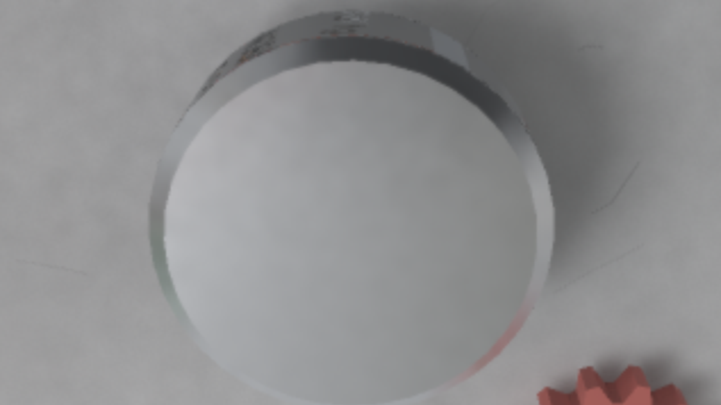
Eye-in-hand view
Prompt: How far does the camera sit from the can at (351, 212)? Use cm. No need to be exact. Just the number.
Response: 22

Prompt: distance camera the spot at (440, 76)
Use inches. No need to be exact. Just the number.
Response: 8

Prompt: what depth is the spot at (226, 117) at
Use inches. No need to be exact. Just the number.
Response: 9

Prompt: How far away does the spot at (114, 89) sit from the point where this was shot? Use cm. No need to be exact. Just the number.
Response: 25

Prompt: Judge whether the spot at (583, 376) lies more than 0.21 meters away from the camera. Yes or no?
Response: Yes.

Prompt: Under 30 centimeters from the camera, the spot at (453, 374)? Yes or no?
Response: Yes.

